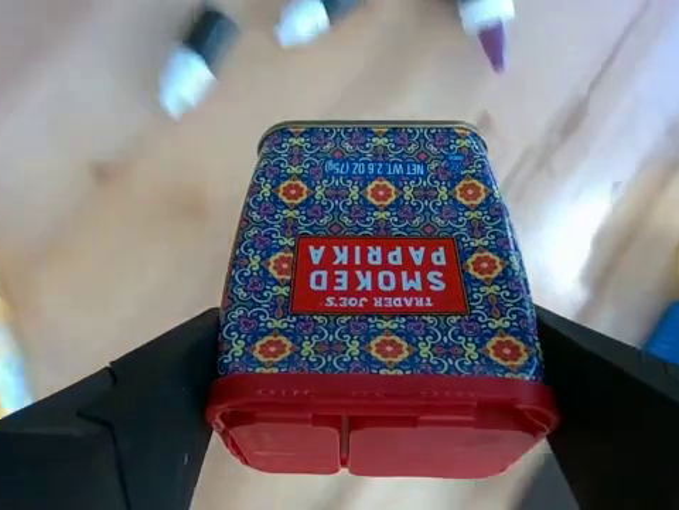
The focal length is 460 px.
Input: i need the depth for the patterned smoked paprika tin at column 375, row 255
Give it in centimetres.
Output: 10.3
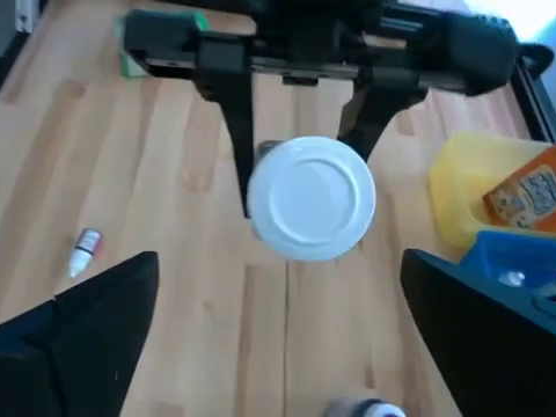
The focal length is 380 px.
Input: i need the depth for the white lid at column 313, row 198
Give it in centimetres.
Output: 13.1
